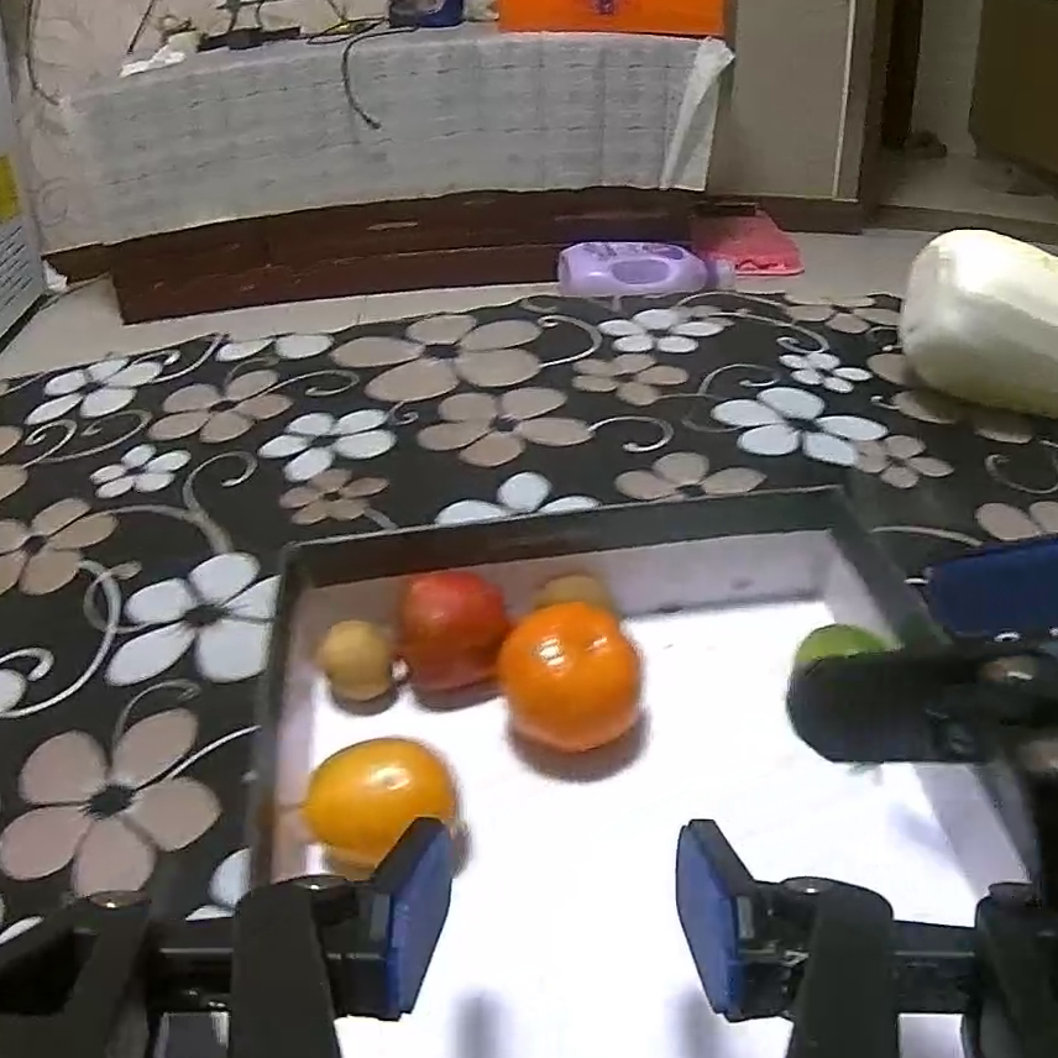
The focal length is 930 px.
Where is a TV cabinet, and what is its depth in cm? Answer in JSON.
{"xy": [393, 145], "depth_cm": 147.6}
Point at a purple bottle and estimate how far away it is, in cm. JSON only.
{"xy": [642, 270], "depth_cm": 156.0}
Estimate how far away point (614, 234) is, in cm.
164.7
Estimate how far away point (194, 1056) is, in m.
0.18
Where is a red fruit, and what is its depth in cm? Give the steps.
Position in the image: (452, 628)
Opposite edges: (453, 570), (453, 696)
Size in the image = 696 - 570 = 126 px
Actual size ≈ 3.6 cm
Distance = focal length * actual size / size in the image = 930 * 3.6 / 126 = 26.6 cm
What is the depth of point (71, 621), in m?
0.30
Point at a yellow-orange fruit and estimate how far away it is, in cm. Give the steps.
Position in the image: (378, 802)
Opposite edges: (308, 835), (449, 769)
Size in the image = sqrt((449 - 308)^2 + (835 - 769)^2) = 156 px
Actual size ≈ 3.7 cm
Distance = focal length * actual size / size in the image = 930 * 3.7 / 156 = 22.1 cm
